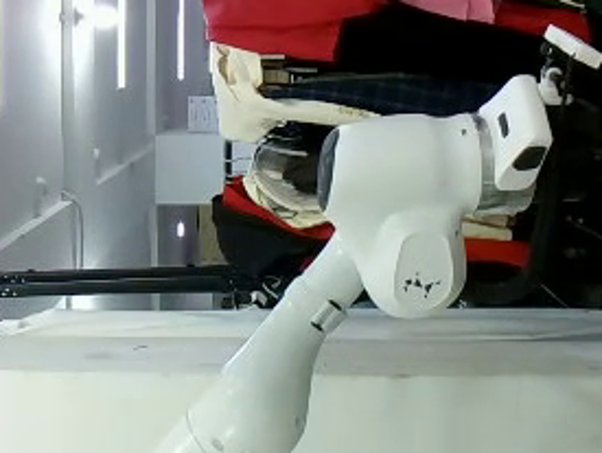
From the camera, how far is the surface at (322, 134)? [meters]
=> 1.931 meters
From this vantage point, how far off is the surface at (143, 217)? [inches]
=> 233.5 inches
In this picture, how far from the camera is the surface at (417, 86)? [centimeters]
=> 182.5 centimeters
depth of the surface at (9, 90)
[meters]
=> 3.355 meters
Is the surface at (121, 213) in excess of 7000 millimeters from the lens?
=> Nope
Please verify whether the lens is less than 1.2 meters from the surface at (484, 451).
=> Nope
